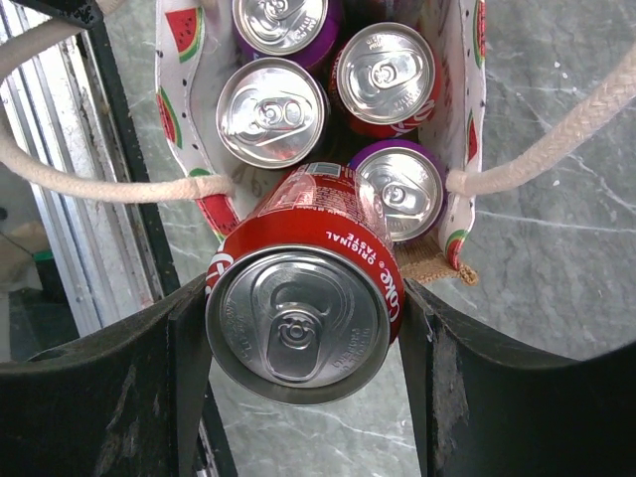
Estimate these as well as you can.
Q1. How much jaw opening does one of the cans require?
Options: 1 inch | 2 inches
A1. 2 inches

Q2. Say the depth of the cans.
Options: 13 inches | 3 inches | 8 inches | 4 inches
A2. 8 inches

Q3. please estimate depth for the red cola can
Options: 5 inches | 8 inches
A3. 5 inches

